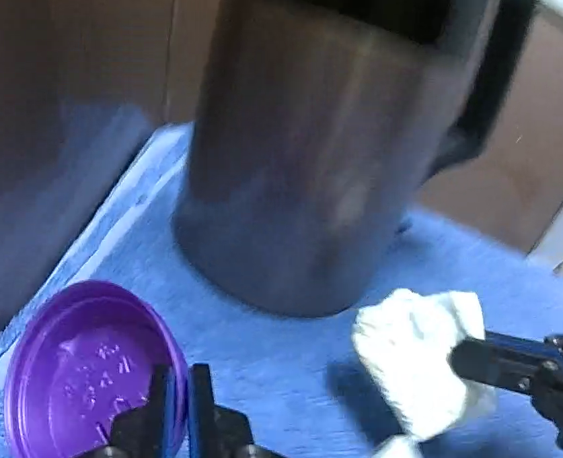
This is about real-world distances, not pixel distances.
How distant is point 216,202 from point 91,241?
0.085 meters

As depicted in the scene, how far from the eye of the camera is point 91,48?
0.599ft

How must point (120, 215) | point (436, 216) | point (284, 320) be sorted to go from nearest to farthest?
point (284, 320)
point (120, 215)
point (436, 216)

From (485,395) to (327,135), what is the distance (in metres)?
0.148

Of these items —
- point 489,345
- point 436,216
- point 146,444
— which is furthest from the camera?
point 436,216

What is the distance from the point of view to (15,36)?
4.77 inches

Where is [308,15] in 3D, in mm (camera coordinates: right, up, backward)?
(17, 96, -170)

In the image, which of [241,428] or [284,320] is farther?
[284,320]

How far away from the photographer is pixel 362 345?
18.0cm

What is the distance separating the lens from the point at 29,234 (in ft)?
0.597

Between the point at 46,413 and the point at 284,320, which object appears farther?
the point at 284,320

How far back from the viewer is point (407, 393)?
0.560 ft

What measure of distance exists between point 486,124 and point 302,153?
0.163 meters

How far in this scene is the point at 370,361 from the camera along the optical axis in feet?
0.579

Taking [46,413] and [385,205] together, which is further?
[385,205]

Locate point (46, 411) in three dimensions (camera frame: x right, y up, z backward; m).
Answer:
(-0.097, -0.078, -0.142)

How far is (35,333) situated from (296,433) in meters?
0.132

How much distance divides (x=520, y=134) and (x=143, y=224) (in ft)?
3.203

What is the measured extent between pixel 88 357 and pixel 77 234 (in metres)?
0.115

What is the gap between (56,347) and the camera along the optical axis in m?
0.156

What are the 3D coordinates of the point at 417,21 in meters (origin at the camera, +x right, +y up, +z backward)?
(0.066, 0.092, -0.164)

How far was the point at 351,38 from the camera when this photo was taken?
0.170 m

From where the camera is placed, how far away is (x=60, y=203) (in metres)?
0.208
